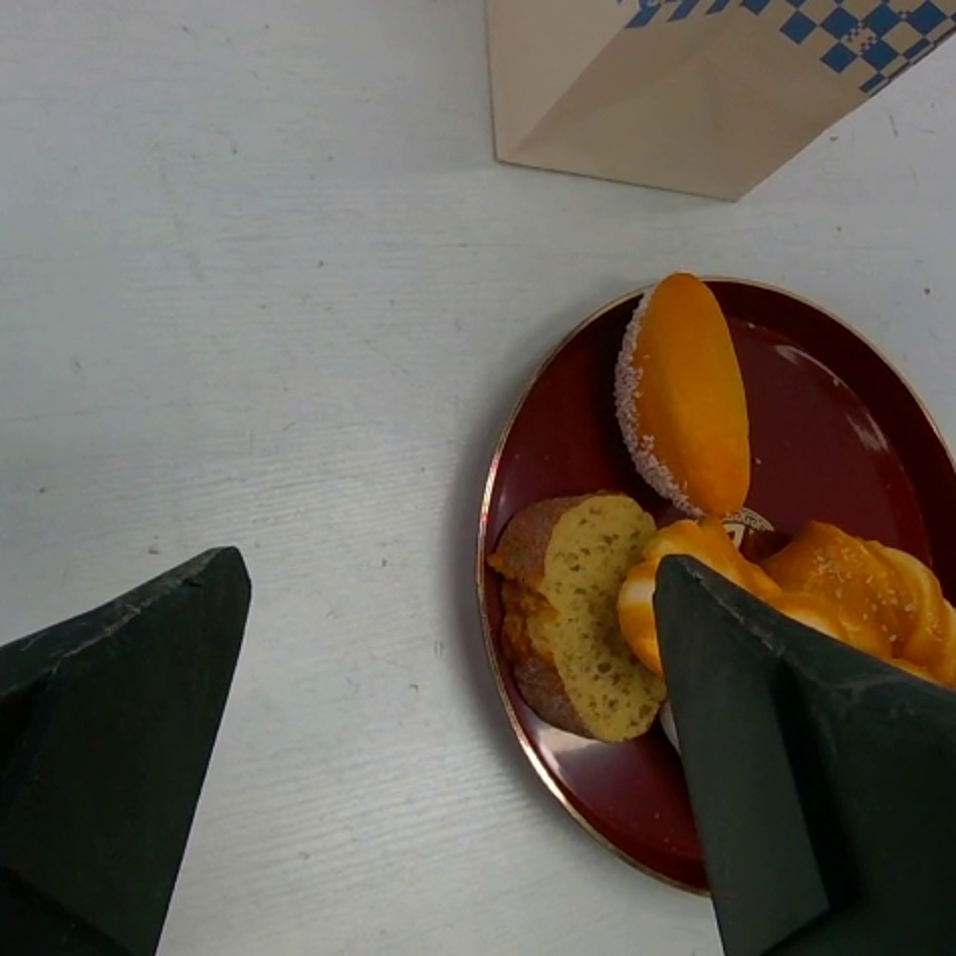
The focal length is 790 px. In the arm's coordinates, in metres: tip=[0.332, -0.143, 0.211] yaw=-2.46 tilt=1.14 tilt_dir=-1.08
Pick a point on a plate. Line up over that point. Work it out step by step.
Plate: at (832, 436)
Going straight down, the gripper lands at: (287, 615)
Gap right in the image ≈ 0.297 m
Gap up in the image ≈ 0.104 m
Image right, in the arm's axes = (cos(yaw), sin(yaw)) = (cos(-2.46), sin(-2.46)) = (-0.777, -0.630)
Image up, in the arm's axes = (-sin(yaw), cos(yaw)) = (0.630, -0.777)
Move = gap right × image right + gap up × image up = 0.297 × (-0.777, -0.630) + 0.104 × (0.630, -0.777) = (-0.165, -0.268) m
Target = tip + move = (0.332, -0.143) + (-0.165, -0.268) = (0.167, -0.411) m
Distance to move = √((-0.165)² + (-0.268)²) = 0.315 m
Lined up before the move (within 0.02 m)? 0.315 ≥ 0.02, so no
